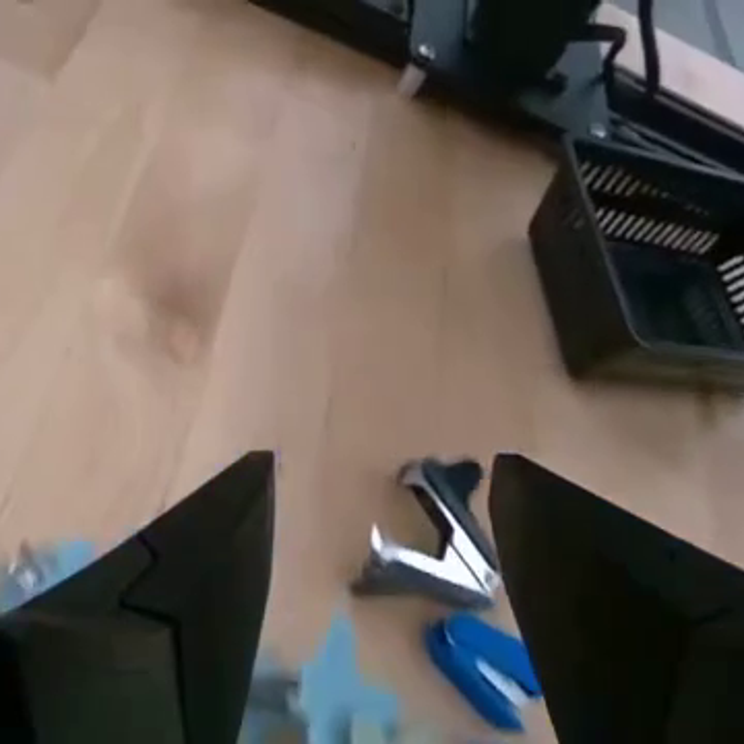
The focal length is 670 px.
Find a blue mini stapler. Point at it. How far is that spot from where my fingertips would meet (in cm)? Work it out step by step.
Where the fingertips would meet: at (393, 486), depth ≈ 10.9 cm
Blue mini stapler: at (480, 658), depth ≈ 21.5 cm
Ahead = object depth − fingertip depth = 21.5 − 10.9 = 10.6 cm
Right of the fingertips ≈ 3.8 cm
Down from the fingertips ≈ 7.4 cm
Total distance = √(ahead² + right² + down²) = √(10.6² + 3.8² + 7.4²) = 13.5 cm
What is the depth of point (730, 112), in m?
0.493
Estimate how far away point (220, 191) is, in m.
0.283
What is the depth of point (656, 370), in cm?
29.2
